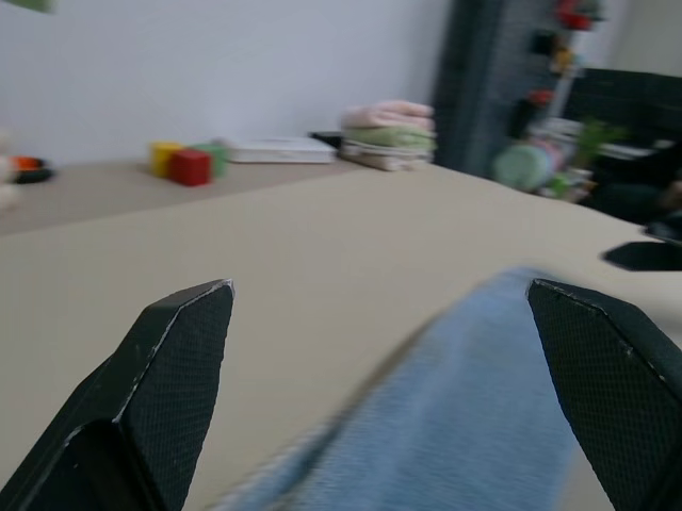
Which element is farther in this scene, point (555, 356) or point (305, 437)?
point (305, 437)

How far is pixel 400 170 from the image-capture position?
808 millimetres

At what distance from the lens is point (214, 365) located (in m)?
0.089

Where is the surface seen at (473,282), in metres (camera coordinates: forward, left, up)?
(0.389, -0.123, -0.024)

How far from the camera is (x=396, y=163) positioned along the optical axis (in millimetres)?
795

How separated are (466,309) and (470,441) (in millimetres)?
132

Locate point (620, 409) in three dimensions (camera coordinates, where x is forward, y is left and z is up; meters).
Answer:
(0.068, -0.046, -0.025)

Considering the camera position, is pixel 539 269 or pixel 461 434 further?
pixel 539 269

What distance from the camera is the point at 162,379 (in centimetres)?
6.6

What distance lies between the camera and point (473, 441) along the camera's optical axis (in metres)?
0.207

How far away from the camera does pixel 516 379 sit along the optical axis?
25.7 cm

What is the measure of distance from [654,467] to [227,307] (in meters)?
0.085

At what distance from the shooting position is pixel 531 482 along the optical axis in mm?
192

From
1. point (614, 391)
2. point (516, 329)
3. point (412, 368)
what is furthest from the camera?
point (516, 329)

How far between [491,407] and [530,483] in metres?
0.046

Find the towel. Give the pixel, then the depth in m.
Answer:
[468,405], 0.228 m

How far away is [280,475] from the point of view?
182 millimetres

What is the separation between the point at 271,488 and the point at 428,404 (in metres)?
0.092
